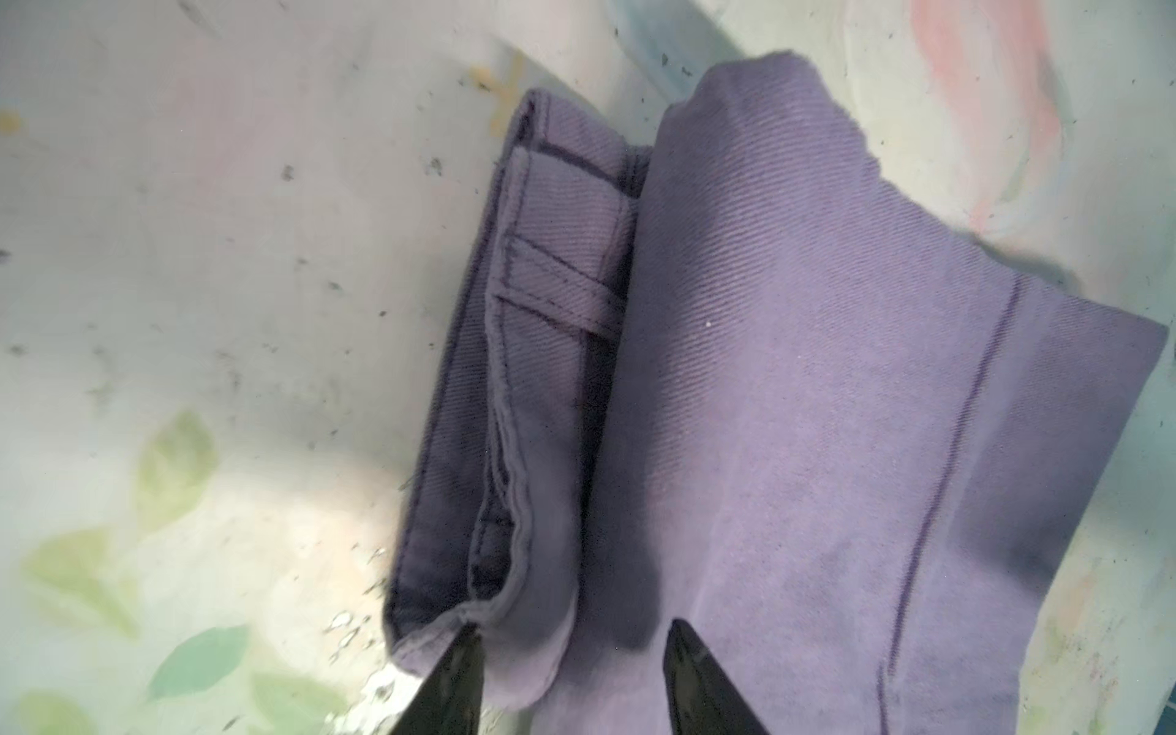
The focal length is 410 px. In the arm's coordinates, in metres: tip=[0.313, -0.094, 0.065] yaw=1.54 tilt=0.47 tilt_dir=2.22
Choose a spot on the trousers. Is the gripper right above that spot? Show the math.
Trousers: pixel (827, 414)
Where the gripper would land: (560, 617)
Gap right in the picture ≈ 0.099 m
Gap up in the picture ≈ 0.037 m
Picture right, in the arm's axes = (cos(yaw), sin(yaw)) = (cos(1.54), sin(1.54)) = (0.031, 1.000)
Picture up, in the arm's axes = (-sin(yaw), cos(yaw)) = (-1.000, 0.031)
Move = gap right × picture right + gap up × picture up = 0.099 × (0.031, 1.000) + 0.037 × (-1.000, 0.031) = (-0.034, 0.100) m
New position = tip + move = (0.313, -0.094) + (-0.034, 0.100) = (0.279, 0.006) m
Length of the move = √((-0.034)² + 0.100²) = 0.106 m
Lined up (within 0.02 m)? 0.106 ≥ 0.02, so no
